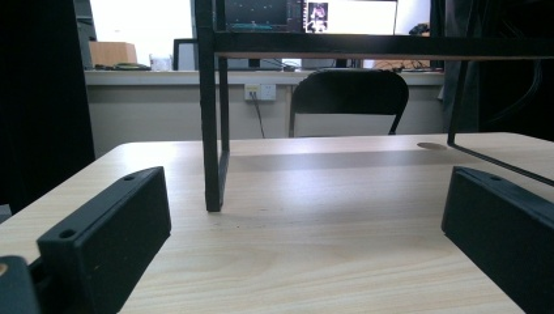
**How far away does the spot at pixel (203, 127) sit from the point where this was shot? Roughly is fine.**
Looking through the camera, the spot at pixel (203, 127) is about 19 centimeters away.

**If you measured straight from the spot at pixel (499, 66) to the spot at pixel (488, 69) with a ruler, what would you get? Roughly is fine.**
The spot at pixel (499, 66) and the spot at pixel (488, 69) are 4 centimeters apart.

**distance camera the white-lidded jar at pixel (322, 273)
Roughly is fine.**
I can't spot any white-lidded jar.

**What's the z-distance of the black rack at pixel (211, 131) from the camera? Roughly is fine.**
The black rack at pixel (211, 131) sits 20 centimeters from the camera.

